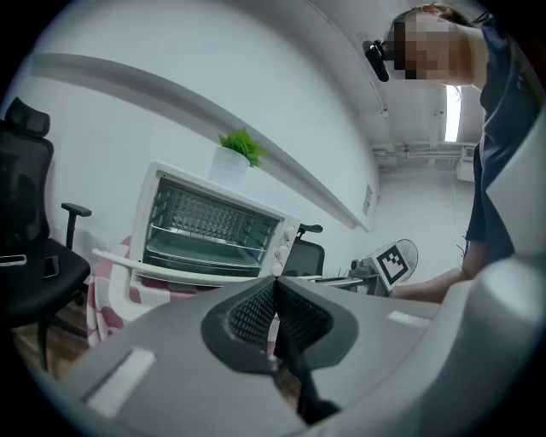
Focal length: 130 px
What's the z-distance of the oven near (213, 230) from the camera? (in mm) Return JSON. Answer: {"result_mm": 485}
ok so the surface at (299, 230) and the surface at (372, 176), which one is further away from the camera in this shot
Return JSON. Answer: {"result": "surface at (372, 176)"}
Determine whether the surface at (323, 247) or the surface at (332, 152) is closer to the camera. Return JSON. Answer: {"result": "surface at (332, 152)"}
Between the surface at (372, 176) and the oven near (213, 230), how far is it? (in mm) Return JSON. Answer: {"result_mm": 3019}
